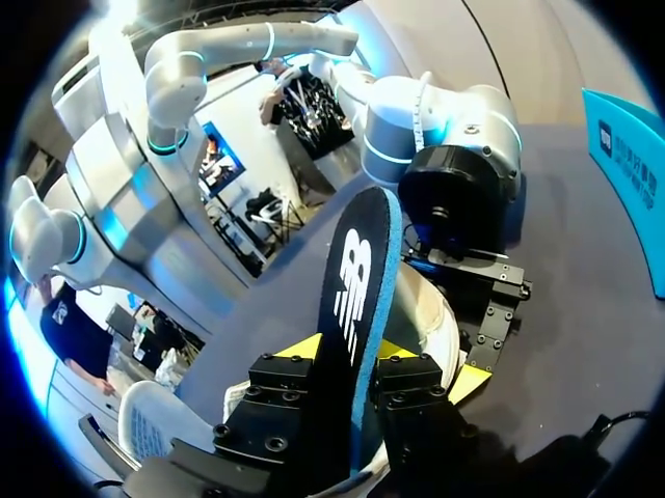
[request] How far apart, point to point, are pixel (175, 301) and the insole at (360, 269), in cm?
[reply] 74.0
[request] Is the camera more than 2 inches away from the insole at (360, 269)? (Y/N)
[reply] Y.
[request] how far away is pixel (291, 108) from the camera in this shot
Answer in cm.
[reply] 118.5
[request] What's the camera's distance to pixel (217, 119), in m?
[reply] 2.066
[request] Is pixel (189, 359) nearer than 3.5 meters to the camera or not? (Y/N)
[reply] Y.
